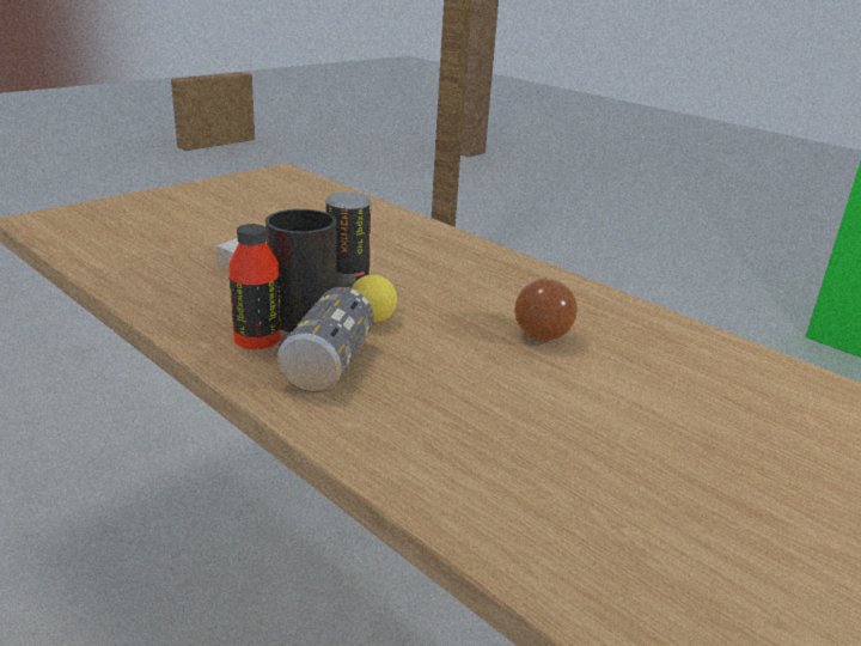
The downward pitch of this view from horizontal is 27°.
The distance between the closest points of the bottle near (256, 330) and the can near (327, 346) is 3.6 cm.
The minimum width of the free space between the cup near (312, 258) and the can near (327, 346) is 0.9 cm.
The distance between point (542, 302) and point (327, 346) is 25.5 cm.
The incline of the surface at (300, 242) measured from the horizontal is 90°.
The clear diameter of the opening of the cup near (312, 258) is 7.1 cm.
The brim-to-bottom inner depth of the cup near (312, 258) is 11.8 cm.
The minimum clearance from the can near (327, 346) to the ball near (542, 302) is 16.3 cm.
